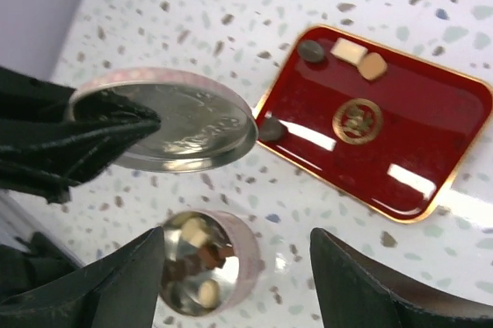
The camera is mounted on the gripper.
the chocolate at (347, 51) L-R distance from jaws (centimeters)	right 12.9
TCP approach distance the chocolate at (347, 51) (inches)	12.3
